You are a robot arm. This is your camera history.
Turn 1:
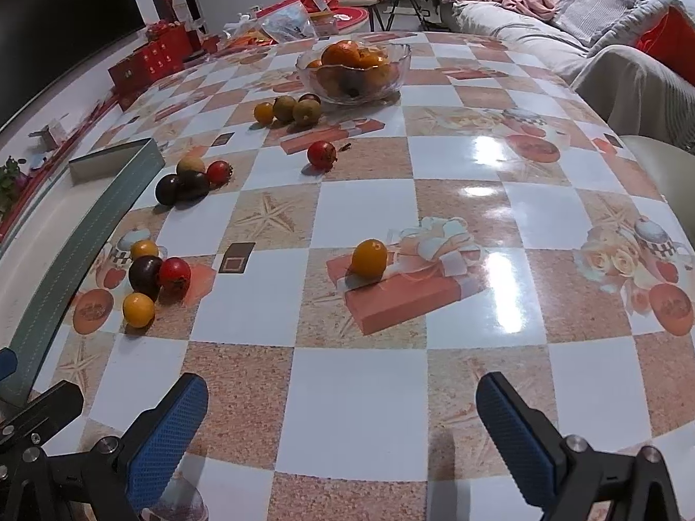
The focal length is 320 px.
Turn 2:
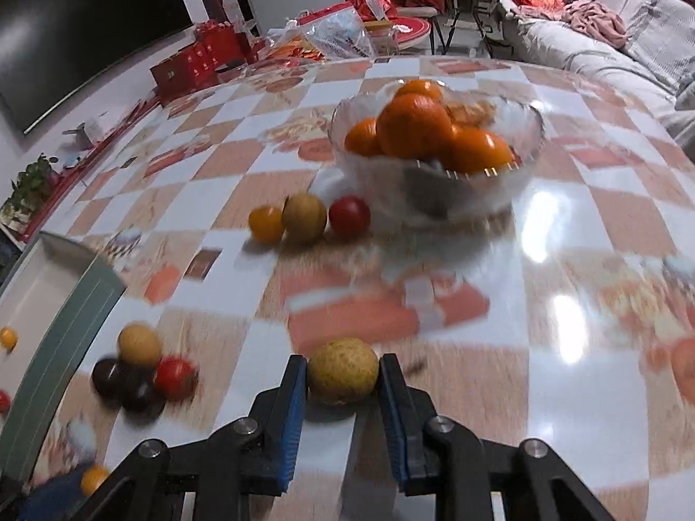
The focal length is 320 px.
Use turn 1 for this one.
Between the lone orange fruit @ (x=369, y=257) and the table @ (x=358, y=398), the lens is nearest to the table.
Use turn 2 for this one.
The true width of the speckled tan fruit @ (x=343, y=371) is 2.5 centimetres.
